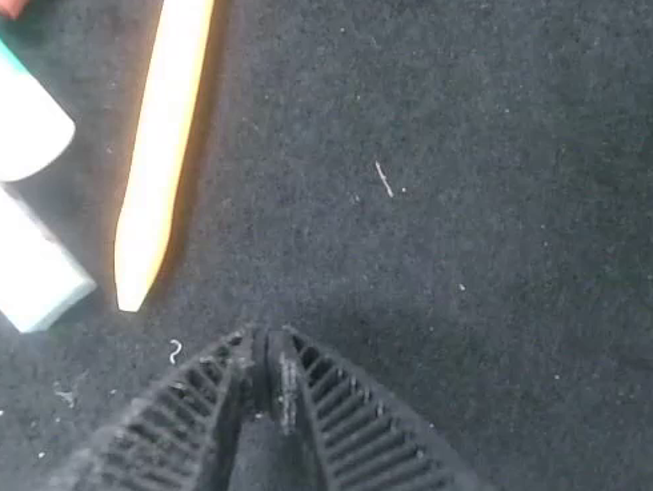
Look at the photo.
The distance from the yellow pen at pixel (172,112) to the point at (379,68) is 53 mm.
Comparing how far the yellow pen at pixel (172,112) and the point at (643,204) are from the camera, the nearer is the yellow pen at pixel (172,112).
The z-distance from the camera to the point at (524,314) is 153 mm.
distance from the point at (643,204) to the point at (524,314) is roughly 44 mm
Along the camera's viewing axis, the point at (256,171) is 147 mm out.
Straight-line distance, the point at (293,119) to the point at (256,171): 16 mm.
The depth of the point at (293,119) is 150 mm.
The distance between the lens and the point at (485,407) is 149 mm.
